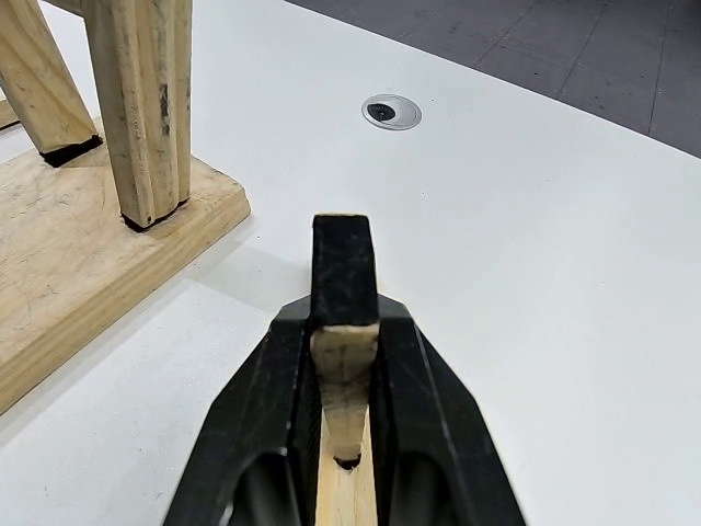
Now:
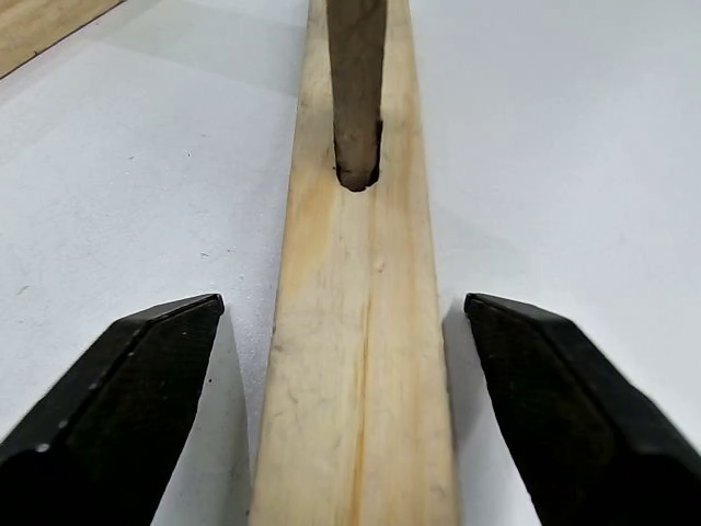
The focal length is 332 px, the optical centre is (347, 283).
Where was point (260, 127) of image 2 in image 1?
hidden
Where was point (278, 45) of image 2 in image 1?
hidden
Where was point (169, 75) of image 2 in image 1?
[247, 299]
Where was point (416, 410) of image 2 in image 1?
out of view
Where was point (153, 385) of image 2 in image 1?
on the gripper
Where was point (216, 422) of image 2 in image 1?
out of view
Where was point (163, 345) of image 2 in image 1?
on the gripper
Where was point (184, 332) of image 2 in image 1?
on the gripper
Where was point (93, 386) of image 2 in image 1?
on the gripper
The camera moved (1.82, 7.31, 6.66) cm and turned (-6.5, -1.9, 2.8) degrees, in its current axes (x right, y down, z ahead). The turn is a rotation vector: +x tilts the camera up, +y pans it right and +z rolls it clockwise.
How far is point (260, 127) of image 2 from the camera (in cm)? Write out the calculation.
Same point in image 1: hidden, so can't triangulate
Depth by eye ~ 12.2 cm
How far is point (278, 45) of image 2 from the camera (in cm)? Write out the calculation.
Same point in image 1: hidden, so can't triangulate
Depth by eye ~ 14.1 cm
